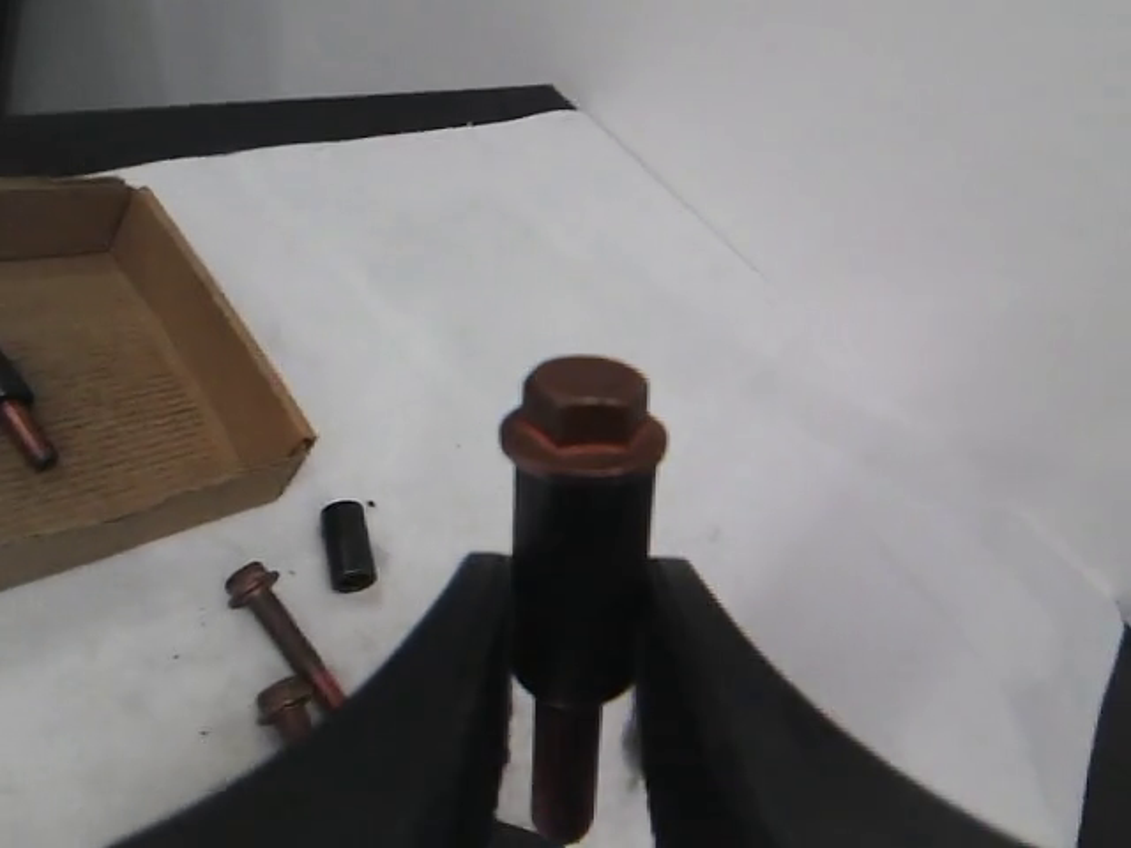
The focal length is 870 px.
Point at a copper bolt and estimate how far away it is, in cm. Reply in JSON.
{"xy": [250, 587], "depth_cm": 31.4}
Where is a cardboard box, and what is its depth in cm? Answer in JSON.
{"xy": [170, 419], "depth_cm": 36.0}
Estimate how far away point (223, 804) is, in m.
0.06
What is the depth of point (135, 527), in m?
0.31
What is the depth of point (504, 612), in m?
0.10
